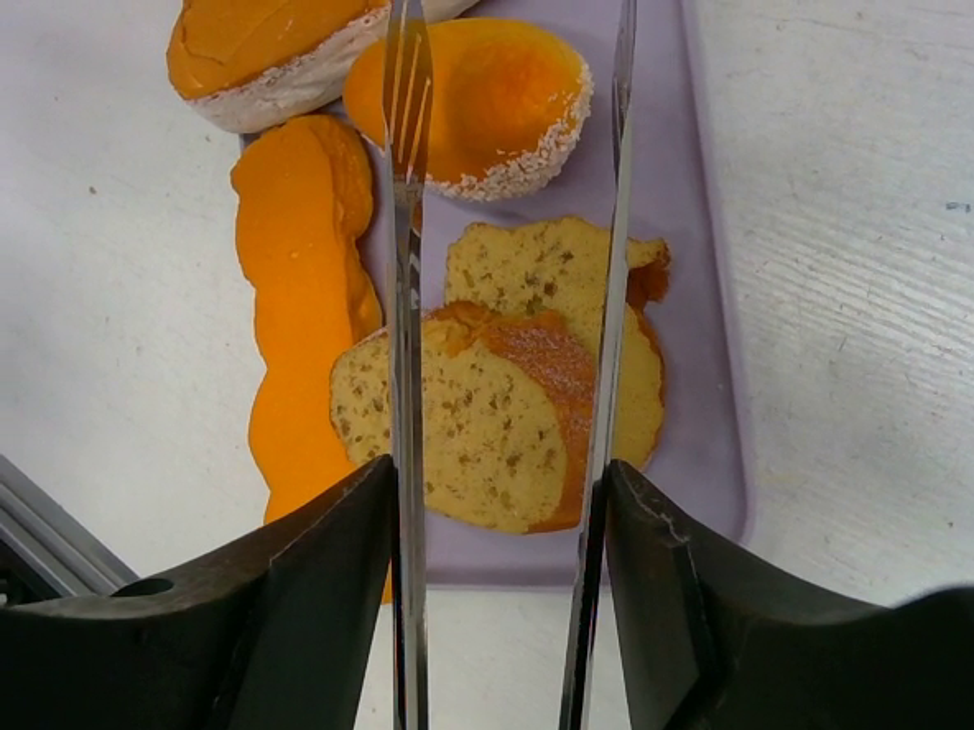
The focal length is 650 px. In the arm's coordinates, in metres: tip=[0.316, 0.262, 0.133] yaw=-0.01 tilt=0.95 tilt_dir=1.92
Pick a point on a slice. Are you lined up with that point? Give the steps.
Slice: pixel (505, 378)
Where the gripper would land if lowered vertically: (618, 447)
Gap right in the picture ~ -0.032 m
Gap up in the picture ~ 0.024 m
Picture right, in the arm's axes = (cos(yaw), sin(yaw)) = (cos(-0.01), sin(-0.01)) = (1.000, -0.010)
Picture up, in the arm's axes = (-sin(yaw), cos(yaw)) = (0.010, 1.000)
Move = gap right * picture right + gap up * picture up = -0.032 * (1.000, -0.010) + 0.024 * (0.010, 1.000) = (-0.032, 0.024) m
Target = tip + move = (0.316, 0.262) + (-0.032, 0.024) = (0.284, 0.286) m
Distance to move = sqrt((-0.032)**2 + 0.024**2) = 0.040 m
Lined up (within 0.02 m)? 0.040 >= 0.02, so no
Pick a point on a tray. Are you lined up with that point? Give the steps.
Tray: pixel (696, 464)
Where the gripper would land if lowered vertically: (618, 447)
Gap right in the picture ~ 0.022 m
Gap up in the picture ~ -0.008 m
Picture right, in the arm's axes = (cos(yaw), sin(yaw)) = (cos(-0.01), sin(-0.01)) = (1.000, -0.010)
Picture up, in the arm's axes = (-sin(yaw), cos(yaw)) = (0.010, 1.000)
Move = gap right * picture right + gap up * picture up = 0.022 * (1.000, -0.010) + (-0.008) * (0.010, 1.000) = (0.022, -0.008) m
Target = tip + move = (0.316, 0.262) + (0.022, -0.008) = (0.338, 0.254) m
Distance to move = sqrt(0.022**2 + (-0.008)**2) = 0.023 m
Lined up (within 0.02 m)? 0.023 >= 0.02, so no
